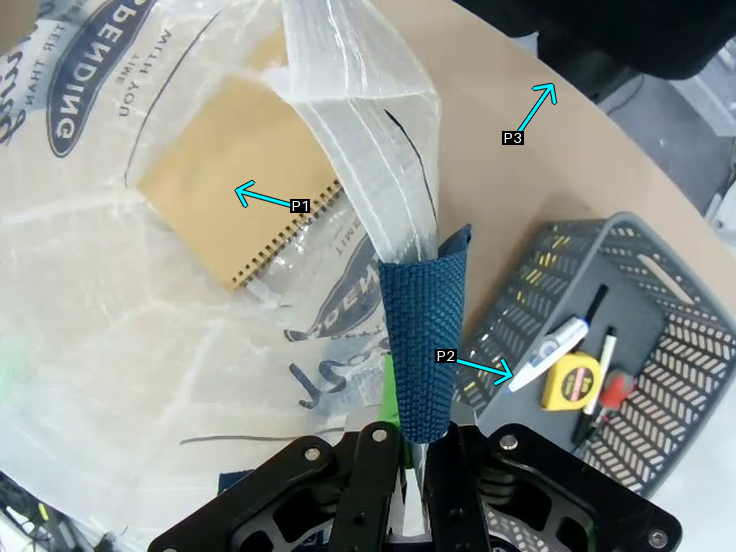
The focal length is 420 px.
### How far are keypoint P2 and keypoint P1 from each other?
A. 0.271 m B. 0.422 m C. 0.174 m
A

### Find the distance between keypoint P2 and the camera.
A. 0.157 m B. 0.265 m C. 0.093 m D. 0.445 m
B

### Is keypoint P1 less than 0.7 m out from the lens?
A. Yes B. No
A

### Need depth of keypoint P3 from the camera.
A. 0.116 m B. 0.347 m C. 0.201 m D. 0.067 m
B

